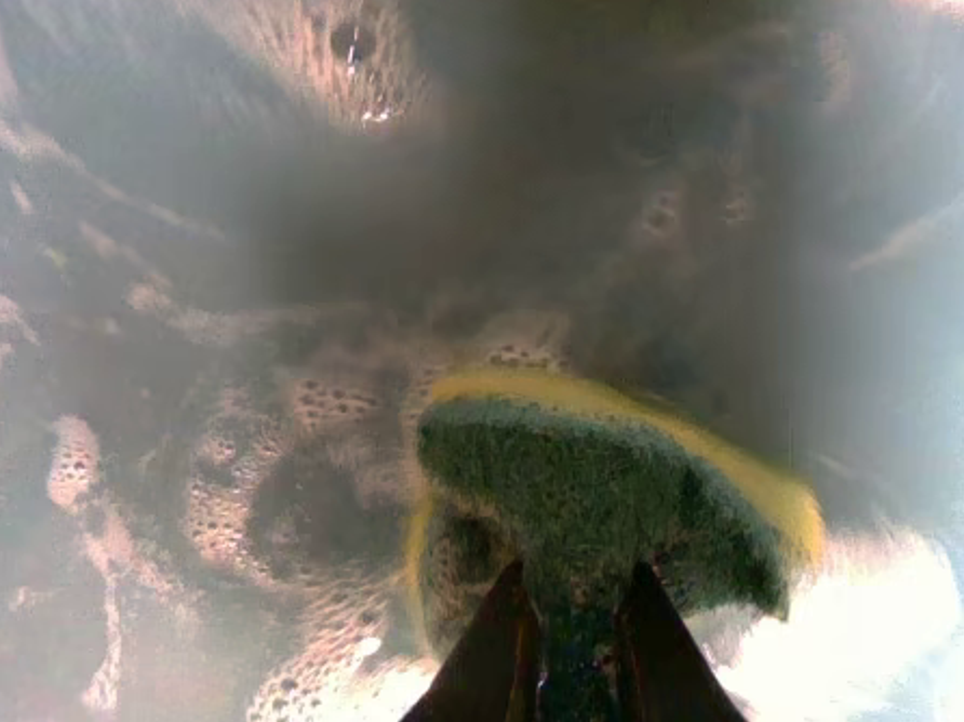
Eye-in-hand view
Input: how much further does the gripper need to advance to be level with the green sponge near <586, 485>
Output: 0.2 inches.
